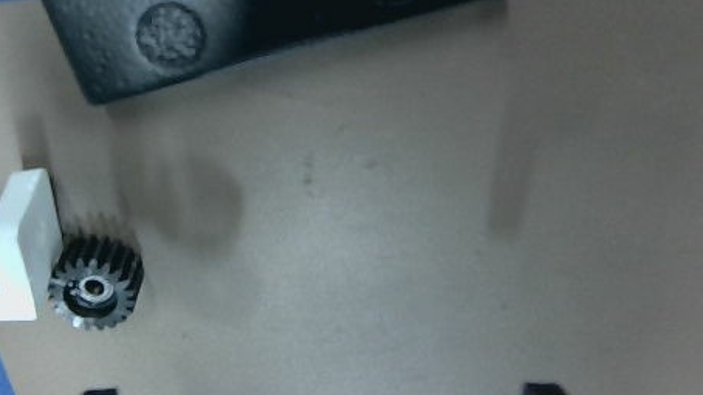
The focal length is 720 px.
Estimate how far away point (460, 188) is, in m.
0.168
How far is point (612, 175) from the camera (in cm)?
16.5
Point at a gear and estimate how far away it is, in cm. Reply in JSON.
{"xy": [96, 278], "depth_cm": 17.3}
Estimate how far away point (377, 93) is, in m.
0.158
